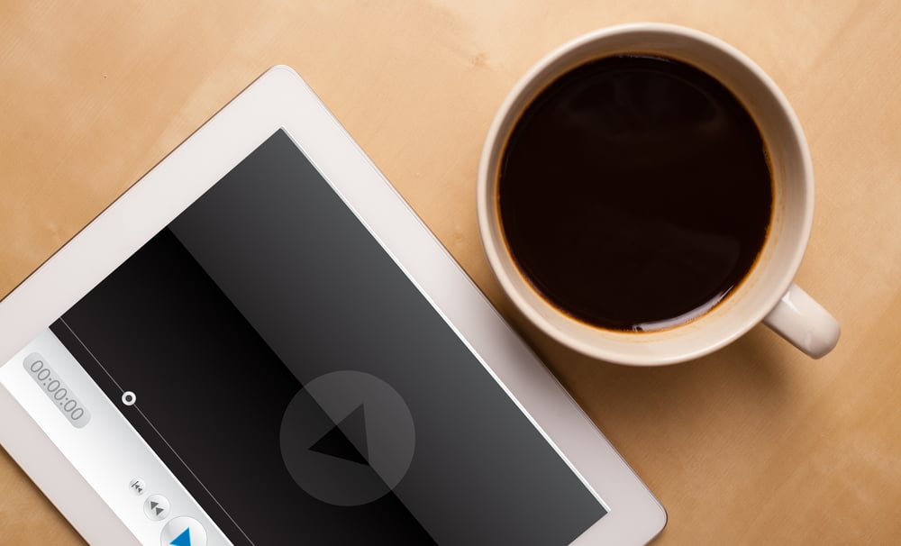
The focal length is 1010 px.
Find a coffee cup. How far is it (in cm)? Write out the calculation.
Location: (650, 234)
Edges: (521, 80), (821, 356)
Span in pixels = sqrt((821 - 521)^2 + (356 - 80)^2) = 408 px
True span: about 14.4 cm
Distance = focal length * true span / span in pixels = 1010 * 14.4 / 408 = 35.6 cm
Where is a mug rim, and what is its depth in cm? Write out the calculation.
Location: (601, 341)
Edges: (555, 50), (701, 355)
Span in pixels = sqrt((701 - 555)^2 + (355 - 50)^2) = 338 px
True span: about 11.2 cm
Distance = focal length * true span / span in pixels = 1010 * 11.2 / 338 = 33.5 cm
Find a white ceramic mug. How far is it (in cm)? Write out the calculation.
Location: (775, 253)
Edges: (556, 50), (813, 356)
Span in pixels = sqrt((813 - 556)^2 + (356 - 50)^2) = 400 px
True span: about 13.4 cm
Distance = focal length * true span / span in pixels = 1010 * 13.4 / 400 = 33.8 cm
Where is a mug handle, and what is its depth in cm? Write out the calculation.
Location: (804, 323)
Edges: (778, 303), (833, 347)
Span in pixels = sqrt((833 - 778)^2 + (347 - 303)^2) = 70 px
True span: about 2.4 cm
Distance = focal length * true span / span in pixels = 1010 * 2.4 / 70 = 34.6 cm
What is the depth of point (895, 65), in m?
0.38
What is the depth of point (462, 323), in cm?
37.9
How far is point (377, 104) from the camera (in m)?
0.39
